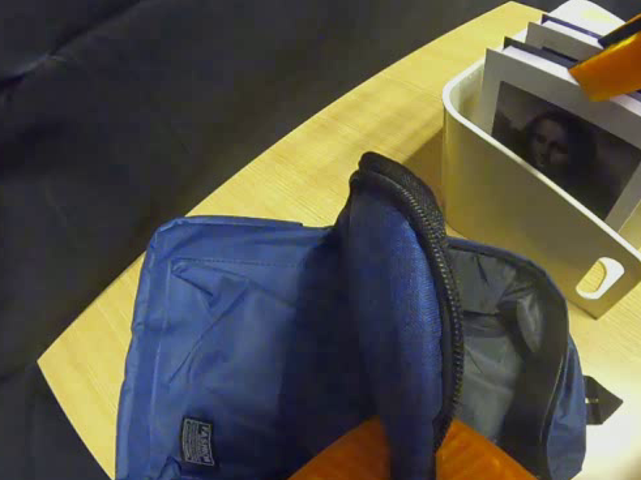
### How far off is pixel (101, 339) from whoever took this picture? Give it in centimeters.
44.2 centimeters

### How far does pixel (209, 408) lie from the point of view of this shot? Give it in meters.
0.300 meters

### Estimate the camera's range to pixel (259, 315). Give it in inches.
13.1 inches

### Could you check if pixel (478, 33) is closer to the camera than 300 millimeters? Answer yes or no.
No

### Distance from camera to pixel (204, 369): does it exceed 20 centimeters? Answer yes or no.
Yes

